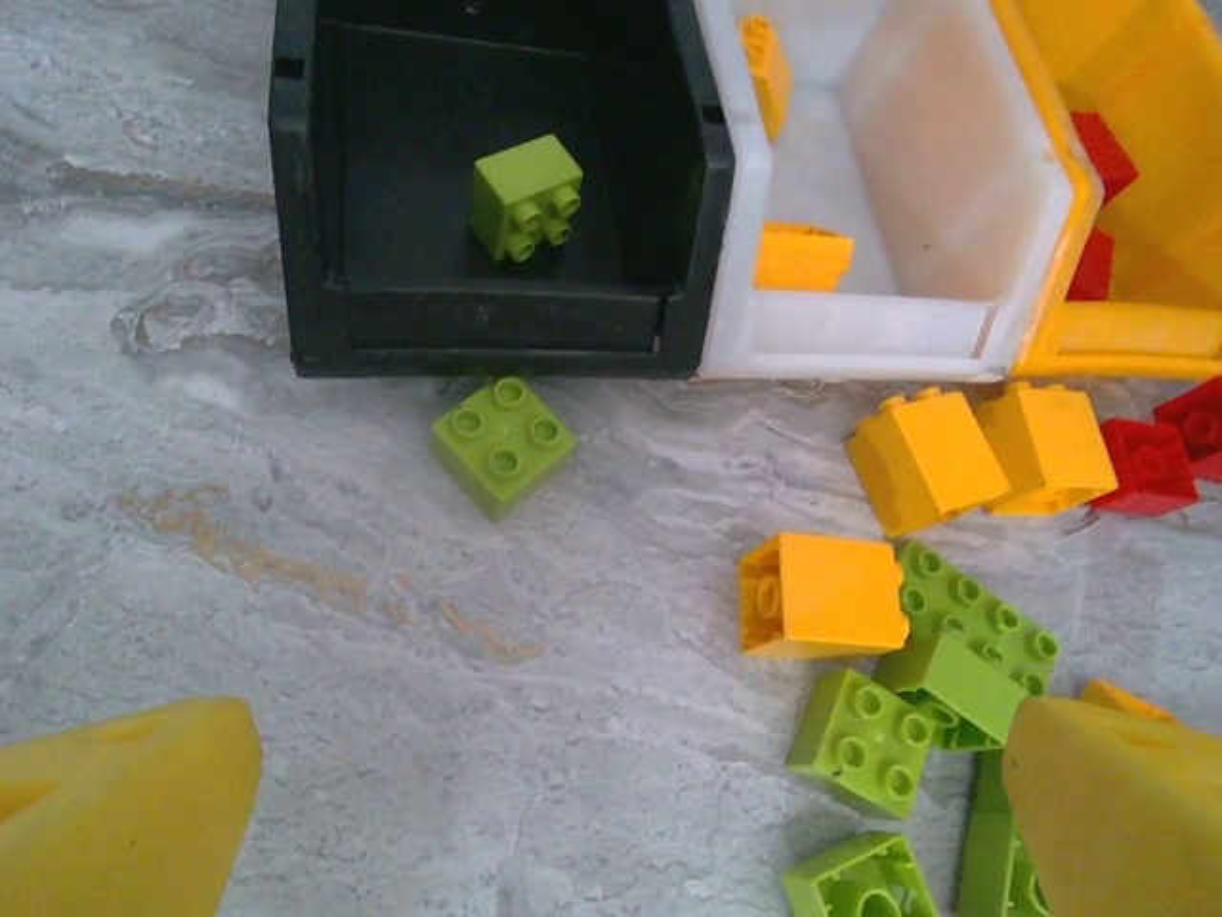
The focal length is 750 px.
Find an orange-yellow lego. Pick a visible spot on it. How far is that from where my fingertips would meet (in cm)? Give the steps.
Where the fingertips would meet: pixel (630, 741), depth ≈ 9.3 cm
Orange-yellow lego: pixel (927, 467), depth ≈ 24.5 cm
Ahead = object depth - fingertip depth = 24.5 - 9.3 = 15.2 cm
Right of the fingertips ≈ 9.9 cm
Down from the fingertips ≈ -3.3 cm
Total distance = √(ahead² + right² + down²) = √(15.2² + 9.9² + (-3.3)²) = 18.4 cm
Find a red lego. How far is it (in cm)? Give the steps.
Position in the image: (1148, 453)
Edge pixels: (1142, 514), (1154, 424)
Apparent span = √((1154 - 1142)² + (514 - 424)²) = 91 px
Physical span ≈ 3.5 cm
Distance = focal length · physical span / apparent span = 750 · 3.5 / 91 = 28.8 cm
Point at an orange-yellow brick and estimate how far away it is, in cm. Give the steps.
Position in the image: (816, 597)
Edge pixels: (741, 596), (898, 596)
Apparent span = 898 - 741 = 157 px
Physical span ≈ 4.8 cm
Distance = focal length · physical span / apparent span = 750 · 4.8 / 157 = 22.9 cm
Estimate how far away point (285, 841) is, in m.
0.187
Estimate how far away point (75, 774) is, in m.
0.070
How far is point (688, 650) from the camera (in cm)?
23.3
